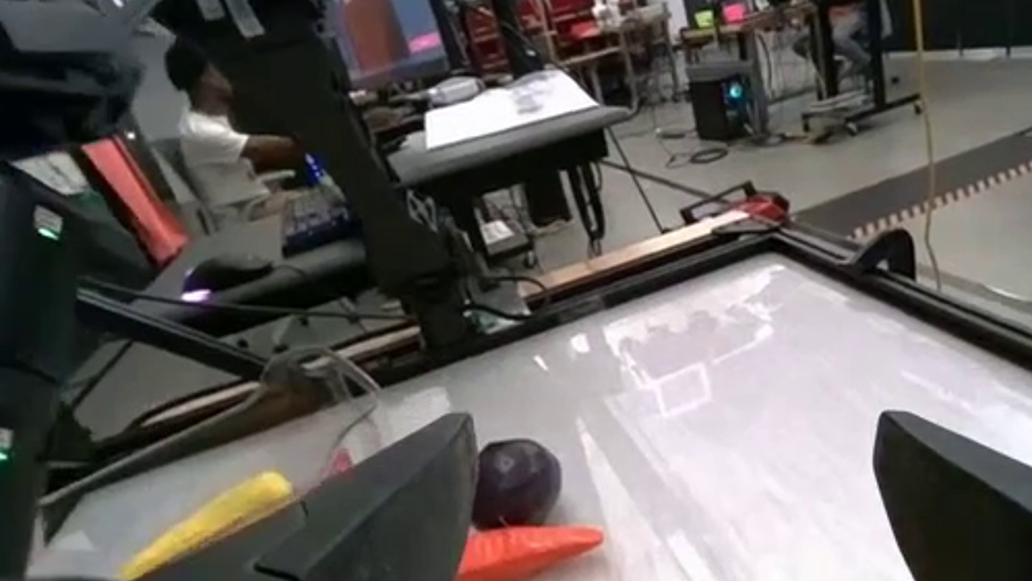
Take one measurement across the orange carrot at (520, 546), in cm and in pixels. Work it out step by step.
True span ≈ 2.8 cm
Opposite edges: (515, 527), (529, 574)
Span in pixels = √((529 − 515)² + (574 − 527)²) = 49 px
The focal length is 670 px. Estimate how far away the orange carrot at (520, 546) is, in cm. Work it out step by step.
Depth = focal length × true span ÷ span in pixels = 670 × 2.8 ÷ 49 = 38.3 cm
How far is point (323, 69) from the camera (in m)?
0.452
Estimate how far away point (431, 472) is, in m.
0.086
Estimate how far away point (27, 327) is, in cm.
16.0
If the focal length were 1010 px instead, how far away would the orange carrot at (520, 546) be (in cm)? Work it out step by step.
Depth = focal length × true span ÷ span in pixels = 1010 × 2.8 ÷ 49 = 57.7 cm
